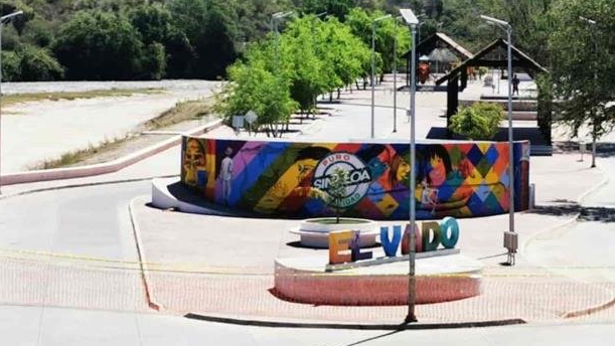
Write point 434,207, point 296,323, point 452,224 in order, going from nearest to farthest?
point 296,323
point 452,224
point 434,207

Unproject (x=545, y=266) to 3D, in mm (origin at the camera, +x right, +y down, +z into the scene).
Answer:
(6783, 2658, 39411)

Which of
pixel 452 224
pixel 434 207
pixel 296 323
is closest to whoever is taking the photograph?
pixel 296 323

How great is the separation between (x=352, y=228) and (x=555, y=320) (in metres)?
12.1

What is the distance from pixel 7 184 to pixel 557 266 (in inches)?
1193

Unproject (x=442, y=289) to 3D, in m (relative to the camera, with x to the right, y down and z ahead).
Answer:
(3.27, 2.81, 33.47)

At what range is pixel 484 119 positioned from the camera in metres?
75.5

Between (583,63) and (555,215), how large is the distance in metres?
6.73

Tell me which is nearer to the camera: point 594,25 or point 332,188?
point 332,188

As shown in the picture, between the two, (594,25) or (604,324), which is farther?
(594,25)

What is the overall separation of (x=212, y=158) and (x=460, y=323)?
2324 cm

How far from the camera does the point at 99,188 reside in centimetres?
6112

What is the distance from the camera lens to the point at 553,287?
116 ft

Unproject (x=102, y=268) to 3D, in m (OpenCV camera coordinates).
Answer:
(-5.71, 2.65, 38.70)

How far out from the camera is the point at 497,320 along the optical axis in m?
30.8

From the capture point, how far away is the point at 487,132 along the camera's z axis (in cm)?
7518

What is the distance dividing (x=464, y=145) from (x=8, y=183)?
72.8ft

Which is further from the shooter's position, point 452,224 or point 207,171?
point 207,171

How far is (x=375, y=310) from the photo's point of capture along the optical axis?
107ft

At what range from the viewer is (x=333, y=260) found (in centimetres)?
3518

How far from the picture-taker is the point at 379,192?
1943 inches

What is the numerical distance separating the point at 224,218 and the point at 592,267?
49.5 ft

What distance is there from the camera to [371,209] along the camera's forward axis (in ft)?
161
